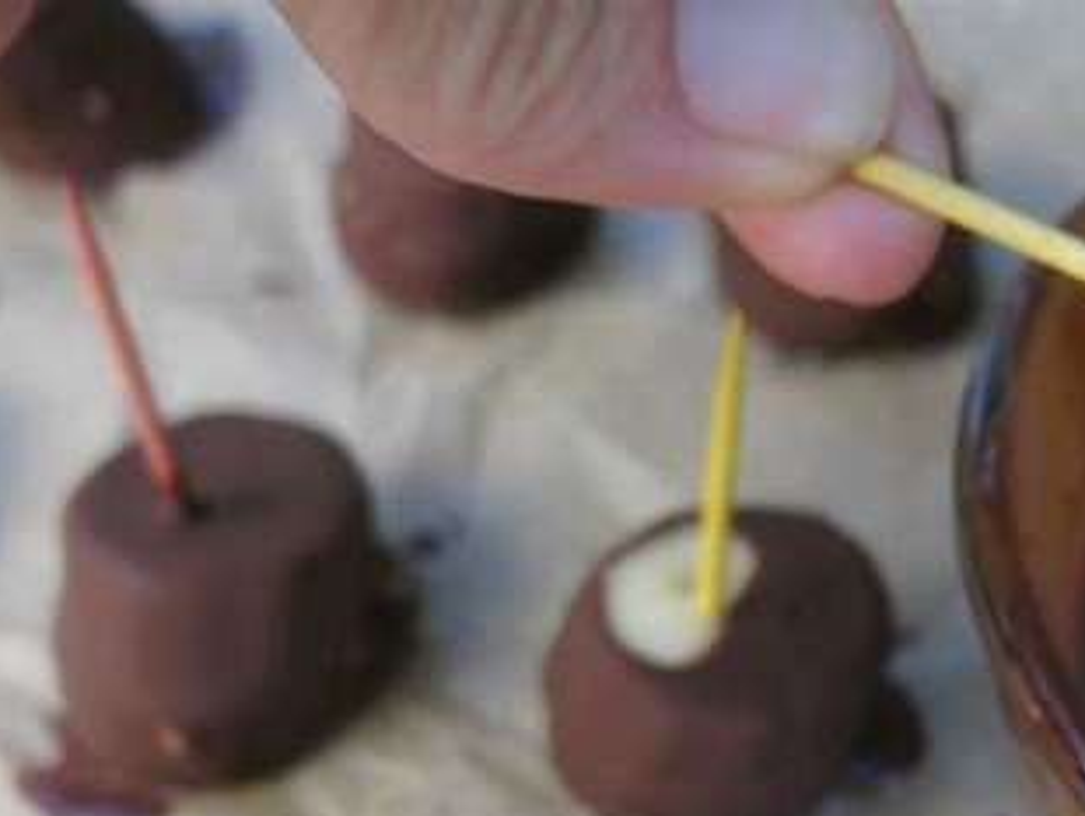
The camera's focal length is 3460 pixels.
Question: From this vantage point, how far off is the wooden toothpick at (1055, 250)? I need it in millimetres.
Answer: 294 millimetres.

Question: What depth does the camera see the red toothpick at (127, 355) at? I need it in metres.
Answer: 0.354 metres or so.

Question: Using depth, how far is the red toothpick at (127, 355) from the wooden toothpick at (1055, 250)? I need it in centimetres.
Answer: My estimate is 11.1 centimetres.

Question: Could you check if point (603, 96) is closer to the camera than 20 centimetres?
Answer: No.

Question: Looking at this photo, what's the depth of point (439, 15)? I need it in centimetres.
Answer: Maybe 28.1 centimetres.

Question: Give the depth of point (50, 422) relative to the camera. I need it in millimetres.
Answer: It's 406 millimetres away.

